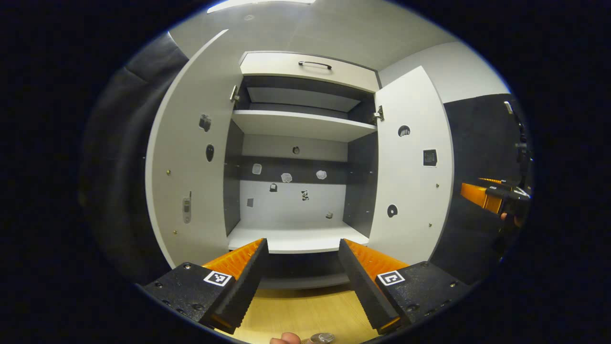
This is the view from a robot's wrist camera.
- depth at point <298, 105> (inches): 24.8
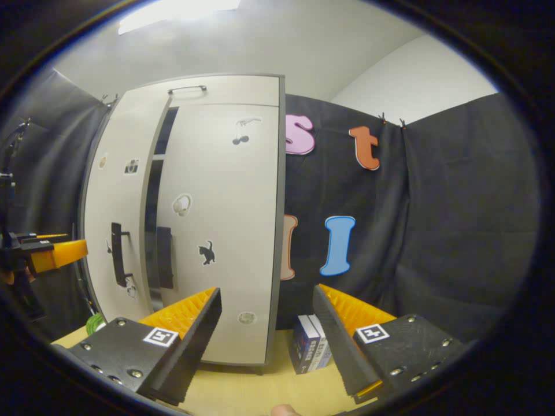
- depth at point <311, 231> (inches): 30.2
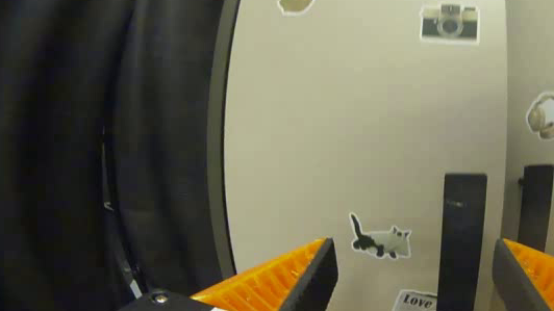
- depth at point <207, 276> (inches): 29.4
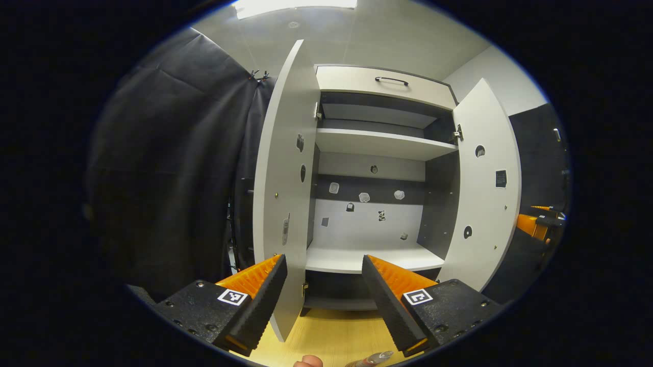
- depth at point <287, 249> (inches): 9.7
